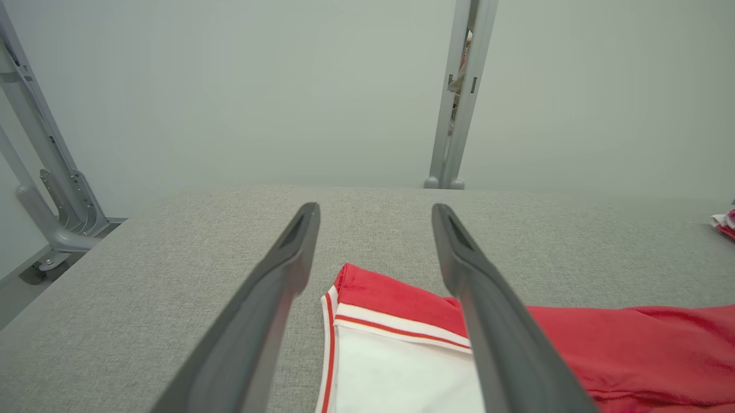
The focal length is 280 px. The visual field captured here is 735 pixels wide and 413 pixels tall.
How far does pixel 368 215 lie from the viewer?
0.372 metres

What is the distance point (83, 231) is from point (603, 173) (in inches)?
59.35

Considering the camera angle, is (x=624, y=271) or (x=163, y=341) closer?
(x=163, y=341)

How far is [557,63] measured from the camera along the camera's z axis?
2.002 feet

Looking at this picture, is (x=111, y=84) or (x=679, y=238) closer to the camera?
(x=679, y=238)

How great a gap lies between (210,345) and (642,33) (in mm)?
904

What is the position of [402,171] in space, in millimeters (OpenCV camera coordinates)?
(95, -69, 761)

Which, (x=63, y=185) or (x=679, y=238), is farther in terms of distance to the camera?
(x=63, y=185)

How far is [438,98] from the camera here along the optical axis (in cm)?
66.3

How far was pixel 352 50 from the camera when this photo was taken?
2.003 feet

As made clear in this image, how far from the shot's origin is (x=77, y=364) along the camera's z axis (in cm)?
20.2

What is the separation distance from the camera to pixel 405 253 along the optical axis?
0.310m

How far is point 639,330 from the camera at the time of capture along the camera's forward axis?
20.9cm

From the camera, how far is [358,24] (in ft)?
1.918

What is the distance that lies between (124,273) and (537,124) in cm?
82.5

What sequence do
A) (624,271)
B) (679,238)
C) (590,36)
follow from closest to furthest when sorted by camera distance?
(624,271)
(679,238)
(590,36)

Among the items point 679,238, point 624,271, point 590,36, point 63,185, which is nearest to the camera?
point 624,271

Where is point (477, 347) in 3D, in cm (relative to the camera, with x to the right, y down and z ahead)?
(2.7, 3.8, 6.9)

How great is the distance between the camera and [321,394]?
7.52 inches

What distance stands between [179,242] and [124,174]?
642mm

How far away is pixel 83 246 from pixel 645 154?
1537 millimetres

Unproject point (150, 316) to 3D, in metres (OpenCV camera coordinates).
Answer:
(-0.193, 0.107, 0.240)

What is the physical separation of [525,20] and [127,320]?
0.794 metres
